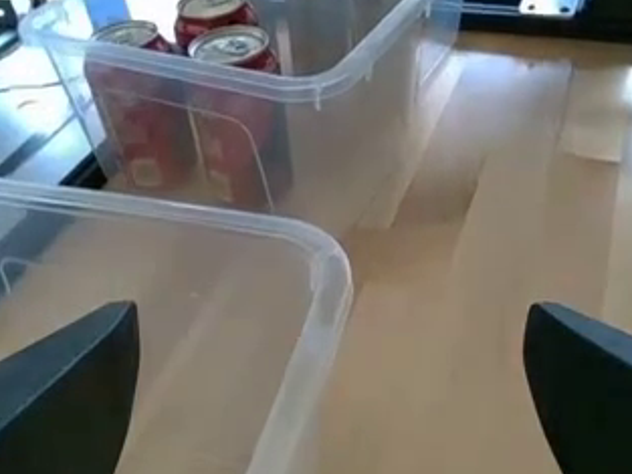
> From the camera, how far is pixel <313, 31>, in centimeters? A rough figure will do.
52 centimeters
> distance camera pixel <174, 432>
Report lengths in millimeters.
362 millimeters
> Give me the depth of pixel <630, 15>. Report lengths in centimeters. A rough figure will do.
63 centimeters
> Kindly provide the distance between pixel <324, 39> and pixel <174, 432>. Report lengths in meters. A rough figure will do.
0.32 meters
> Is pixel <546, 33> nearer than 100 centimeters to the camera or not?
Yep
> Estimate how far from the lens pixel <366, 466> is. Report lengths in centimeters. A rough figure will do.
34 centimeters
